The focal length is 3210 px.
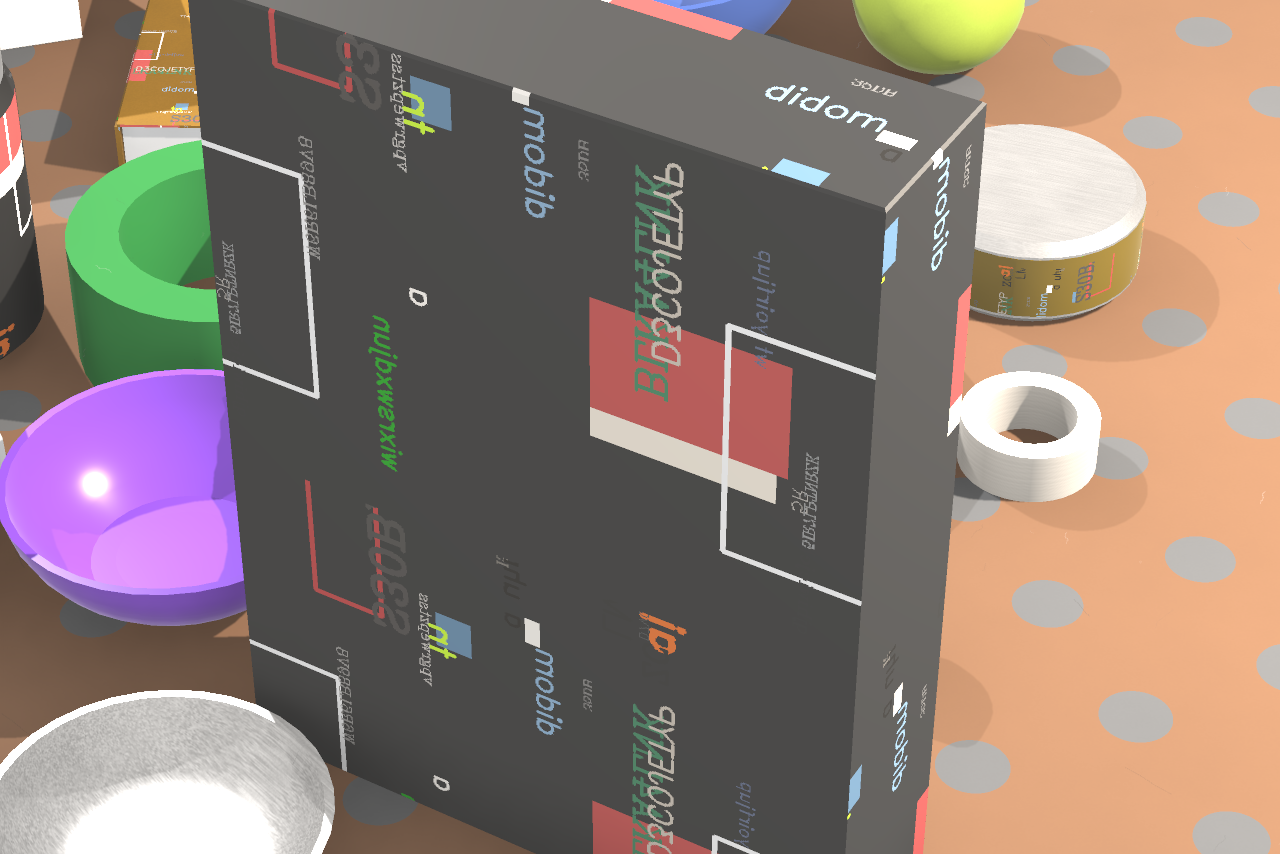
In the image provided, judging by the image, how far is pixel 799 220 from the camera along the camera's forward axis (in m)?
0.766

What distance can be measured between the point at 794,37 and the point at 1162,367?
0.254 m

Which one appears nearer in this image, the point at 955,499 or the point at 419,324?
the point at 419,324

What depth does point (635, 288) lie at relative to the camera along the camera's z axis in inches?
31.77

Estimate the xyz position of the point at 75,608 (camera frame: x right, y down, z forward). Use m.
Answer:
(-0.184, 0.059, 1.044)

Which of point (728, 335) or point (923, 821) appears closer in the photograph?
point (728, 335)

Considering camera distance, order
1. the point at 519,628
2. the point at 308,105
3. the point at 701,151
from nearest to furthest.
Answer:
the point at 701,151 → the point at 308,105 → the point at 519,628

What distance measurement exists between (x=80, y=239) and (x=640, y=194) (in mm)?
388

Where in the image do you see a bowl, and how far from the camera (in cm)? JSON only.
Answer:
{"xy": [132, 499], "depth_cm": 107.8}

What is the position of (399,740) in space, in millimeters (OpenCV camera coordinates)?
(-72, 94, 962)

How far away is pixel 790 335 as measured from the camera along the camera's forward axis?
2.587 feet

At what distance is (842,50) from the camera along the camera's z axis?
131.3 cm

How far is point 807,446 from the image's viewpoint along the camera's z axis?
0.806 m

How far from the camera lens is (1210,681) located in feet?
3.344

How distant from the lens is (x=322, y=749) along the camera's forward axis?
98.5 cm

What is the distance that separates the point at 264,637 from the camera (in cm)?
96.9

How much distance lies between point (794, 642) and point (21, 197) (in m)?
0.398

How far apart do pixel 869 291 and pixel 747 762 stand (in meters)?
0.174
